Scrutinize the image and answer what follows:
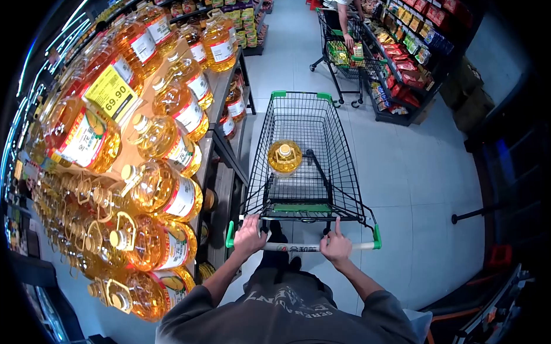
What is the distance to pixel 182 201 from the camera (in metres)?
0.52

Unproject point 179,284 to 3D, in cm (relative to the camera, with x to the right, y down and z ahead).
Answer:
(-32.4, 37.1, 45.3)

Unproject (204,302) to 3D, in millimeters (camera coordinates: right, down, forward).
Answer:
(-162, 292, 305)

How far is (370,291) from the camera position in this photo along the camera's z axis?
0.36m

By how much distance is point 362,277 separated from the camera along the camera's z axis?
0.40 meters

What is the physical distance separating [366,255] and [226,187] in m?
1.32

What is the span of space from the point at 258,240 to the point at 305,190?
66.1 centimetres

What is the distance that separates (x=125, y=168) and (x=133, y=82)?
0.43 meters

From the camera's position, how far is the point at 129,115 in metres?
0.49

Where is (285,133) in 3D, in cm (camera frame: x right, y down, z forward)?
(7.0, -25.9, 120.7)

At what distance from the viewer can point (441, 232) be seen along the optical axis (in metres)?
1.31

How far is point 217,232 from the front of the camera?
99.8 centimetres

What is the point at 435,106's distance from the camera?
4.561 feet

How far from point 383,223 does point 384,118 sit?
1.17 m

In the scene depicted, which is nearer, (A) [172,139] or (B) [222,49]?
(A) [172,139]

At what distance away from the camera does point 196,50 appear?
0.83m

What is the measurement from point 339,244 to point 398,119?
1.98 m

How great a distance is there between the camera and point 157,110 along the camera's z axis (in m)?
0.55

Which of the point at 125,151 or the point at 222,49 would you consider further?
the point at 222,49

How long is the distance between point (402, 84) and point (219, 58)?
5.388 feet
